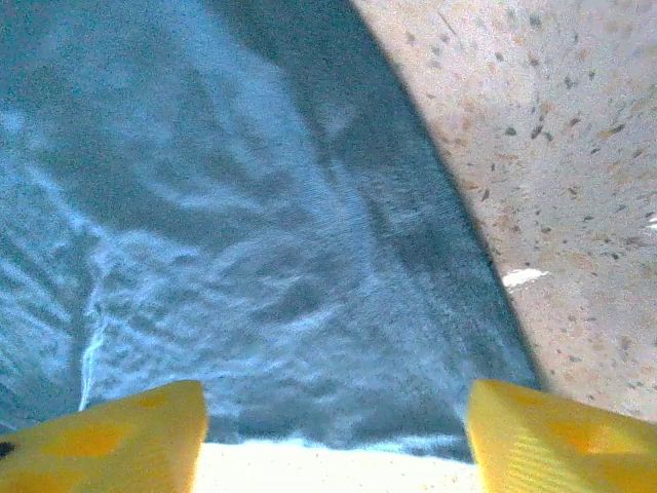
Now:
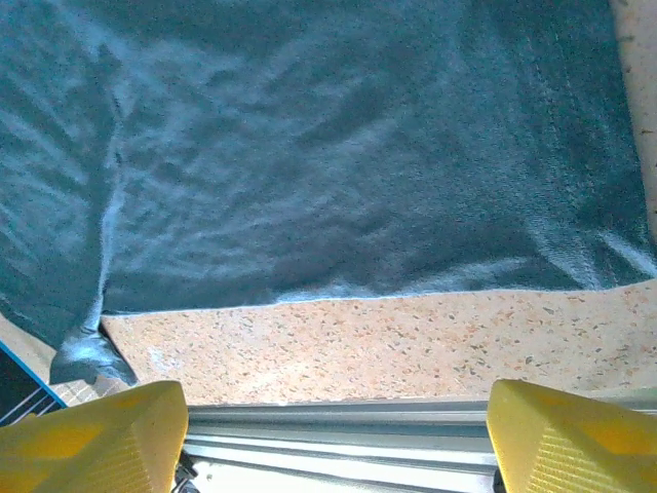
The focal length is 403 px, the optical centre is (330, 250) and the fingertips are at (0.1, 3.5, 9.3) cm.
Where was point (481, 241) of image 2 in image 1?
[417, 418]
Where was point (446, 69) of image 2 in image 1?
[366, 281]
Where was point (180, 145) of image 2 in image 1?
[151, 304]
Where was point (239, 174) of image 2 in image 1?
[203, 333]
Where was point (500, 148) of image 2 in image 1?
[419, 345]
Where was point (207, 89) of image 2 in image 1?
[172, 267]
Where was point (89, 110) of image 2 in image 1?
[73, 267]
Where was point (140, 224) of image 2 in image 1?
[117, 360]
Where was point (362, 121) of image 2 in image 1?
[303, 310]
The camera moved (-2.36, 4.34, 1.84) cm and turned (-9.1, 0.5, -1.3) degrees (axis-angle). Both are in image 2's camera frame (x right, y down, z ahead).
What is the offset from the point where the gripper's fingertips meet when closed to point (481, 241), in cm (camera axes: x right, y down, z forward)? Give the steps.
Same point in image 1: (417, 418)
Lens distortion: small
Without the rotation = (417, 418) rotated by (9.1, -0.5, 1.3) degrees = (406, 349)
Disparity in y = 349 - 241 = 108 px
Pixels from centre = 349 - 250 = 99 px
Depth = (focal length · move down - pixels from centre · move ahead) / disparity = (403 · 4.34 - 99 · 1.84) / 108 = (1749.02 - 182.16) / 108 = 1566.86 / 108 = 14.5 cm
Right of the camera = (x - centre x) · depth / focal length = (481 - 330) · 14.5 / 403 = 5.4 cm
Down from the camera = (y - centre y) · depth / focal length = (241 - 250) · 14.5 / 403 = -0.3 cm
From the fingertips = (right, down, depth) - fingertips = (5.4, -0.3, 14.5) - (0.1, 3.5, 9.3) = (5.3, -3.8, 5.2) cm
Would closing now pinch that exact spot? no
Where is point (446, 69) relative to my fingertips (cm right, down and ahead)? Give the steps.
Same point in image 1: (366, 281)
Lens distortion: small
Without the rotation = (366, 281) rotated by (9.1, -0.5, 1.3) degrees = (362, 218)
Disparity in y = 218 - 69 = 149 px
Pixels from centre = 218 - 250 = -32 px
Depth = (focal length · move down - pixels from centre · move ahead) / disparity = (403 · 4.34 - (-32) · 1.84) / 149 = (1749.02 - (-58.88)) / 149 = 1807.9 / 149 = 12.1 cm
Right of the camera = (x - centre x) · depth / focal length = (446 - 330) · 12.1 / 403 = 3.5 cm
Down from the camera = (y - centre y) · depth / focal length = (69 - 250) · 12.1 / 403 = -5.4 cm
From the fingertips = (right, down, depth) - fingertips = (3.5, -5.4, 12.1) - (0.1, 3.5, 9.3) = (3.4, -8.9, 2.8) cm
Would closing now pinch that exact spot? no
